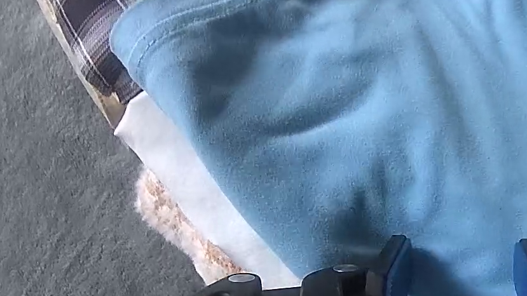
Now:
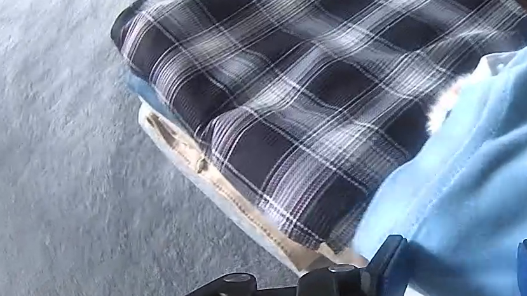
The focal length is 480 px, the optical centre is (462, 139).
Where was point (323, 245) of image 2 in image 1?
[112, 92]
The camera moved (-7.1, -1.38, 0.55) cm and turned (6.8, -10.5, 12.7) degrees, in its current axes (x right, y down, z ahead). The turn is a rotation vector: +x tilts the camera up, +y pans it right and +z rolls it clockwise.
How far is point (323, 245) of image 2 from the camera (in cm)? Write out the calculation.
Same point in image 1: (112, 92)
Lens distortion: too large to triangulate
Depth ≈ 21.6 cm
